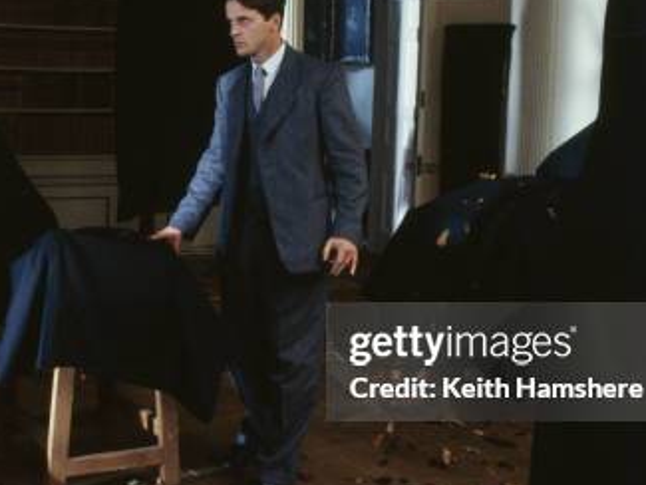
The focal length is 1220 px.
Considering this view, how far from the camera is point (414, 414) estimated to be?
5198 mm

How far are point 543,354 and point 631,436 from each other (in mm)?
1078

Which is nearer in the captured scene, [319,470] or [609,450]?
[609,450]

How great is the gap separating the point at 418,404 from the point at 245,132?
1.76 metres

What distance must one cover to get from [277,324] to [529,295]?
1338 millimetres

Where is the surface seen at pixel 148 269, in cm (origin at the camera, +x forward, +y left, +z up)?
(394, 57, -9)

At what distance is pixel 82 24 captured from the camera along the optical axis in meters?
8.73

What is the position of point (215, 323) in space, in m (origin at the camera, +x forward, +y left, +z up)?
(4.03, 0.36, -0.27)

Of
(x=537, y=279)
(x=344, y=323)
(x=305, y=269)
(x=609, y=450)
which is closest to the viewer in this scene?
(x=609, y=450)

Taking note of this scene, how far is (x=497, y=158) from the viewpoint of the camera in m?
10.3

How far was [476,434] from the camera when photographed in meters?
5.01

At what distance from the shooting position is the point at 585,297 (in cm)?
233

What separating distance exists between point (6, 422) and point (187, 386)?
0.84 meters

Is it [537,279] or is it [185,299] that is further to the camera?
[537,279]

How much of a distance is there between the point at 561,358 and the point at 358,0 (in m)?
9.83

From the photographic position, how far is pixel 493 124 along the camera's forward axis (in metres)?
10.3

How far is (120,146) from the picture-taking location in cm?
561

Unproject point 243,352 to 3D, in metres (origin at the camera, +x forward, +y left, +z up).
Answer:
(4.04, 0.26, -0.37)

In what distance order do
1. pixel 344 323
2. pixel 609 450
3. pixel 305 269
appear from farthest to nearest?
pixel 344 323
pixel 305 269
pixel 609 450

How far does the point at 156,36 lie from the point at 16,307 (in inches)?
86.8

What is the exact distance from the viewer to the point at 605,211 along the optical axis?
7.45ft

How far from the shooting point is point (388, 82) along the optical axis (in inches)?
412

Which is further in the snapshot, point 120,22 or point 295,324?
point 120,22
